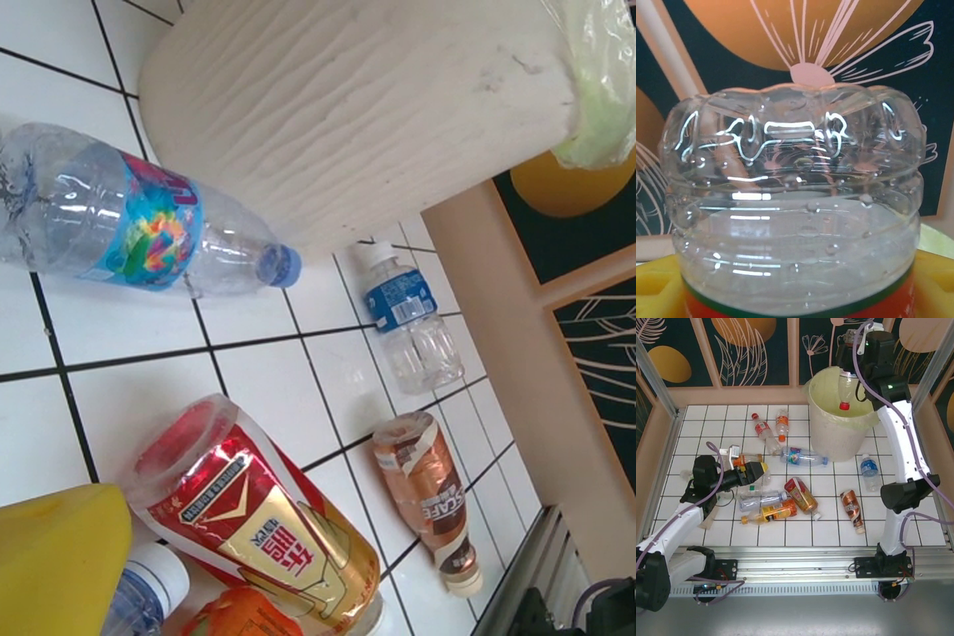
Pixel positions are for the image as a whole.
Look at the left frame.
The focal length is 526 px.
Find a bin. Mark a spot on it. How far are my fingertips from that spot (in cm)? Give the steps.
Where the fingertips would meet: pixel (385, 511), depth ≈ 9.4 cm
Bin: pixel (355, 119), depth ≈ 31.4 cm
Forward = object depth - fingertip depth = 31.4 - 9.4 = 22.0 cm
Right of the fingertips ≈ -1.5 cm
Down from the fingertips ≈ -15.5 cm
Total distance = √(forward² + right² + down²) = √(22.0² + (-1.5)² + (-15.5)²) = 27.0 cm
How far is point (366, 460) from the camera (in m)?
0.444
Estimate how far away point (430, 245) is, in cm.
77.8
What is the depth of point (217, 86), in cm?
33.9
